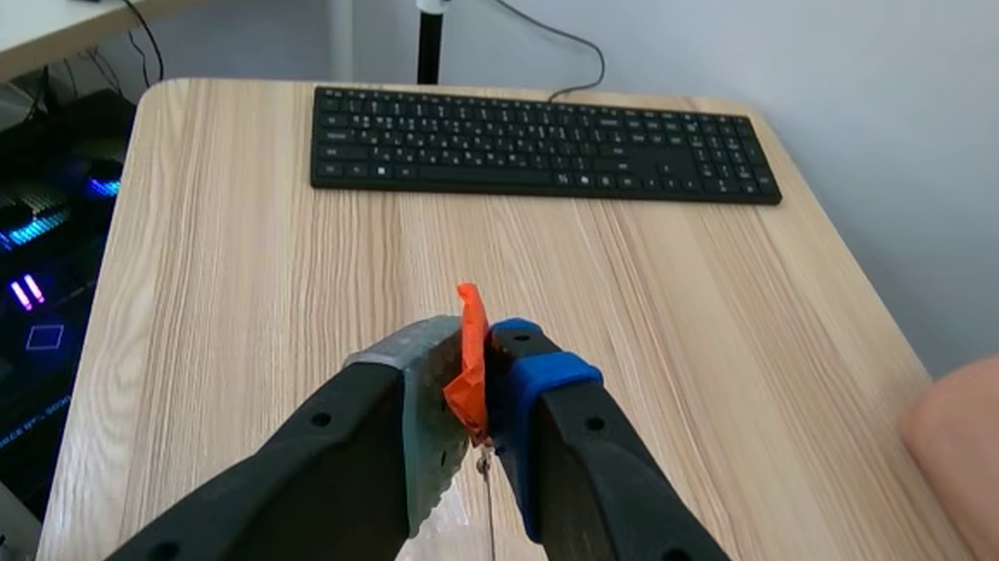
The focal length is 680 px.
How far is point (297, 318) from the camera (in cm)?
45.3
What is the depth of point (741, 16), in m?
0.67
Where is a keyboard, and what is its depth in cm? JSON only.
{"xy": [378, 140], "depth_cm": 55.8}
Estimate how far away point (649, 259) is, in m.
0.55
